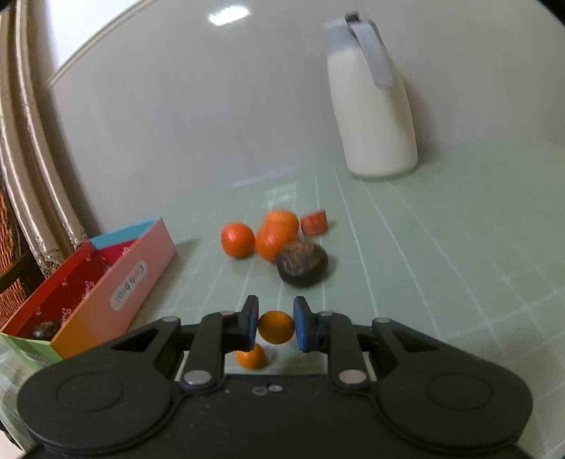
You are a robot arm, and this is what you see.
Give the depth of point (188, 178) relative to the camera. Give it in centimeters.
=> roughly 57.4 centimeters
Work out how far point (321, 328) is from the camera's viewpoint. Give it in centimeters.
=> roughly 9.4 centimeters
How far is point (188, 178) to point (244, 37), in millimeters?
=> roughly 341 millimeters
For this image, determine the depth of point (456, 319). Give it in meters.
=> roughly 0.136 meters
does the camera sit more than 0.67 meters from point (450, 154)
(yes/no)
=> no
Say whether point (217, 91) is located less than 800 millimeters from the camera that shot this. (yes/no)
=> yes
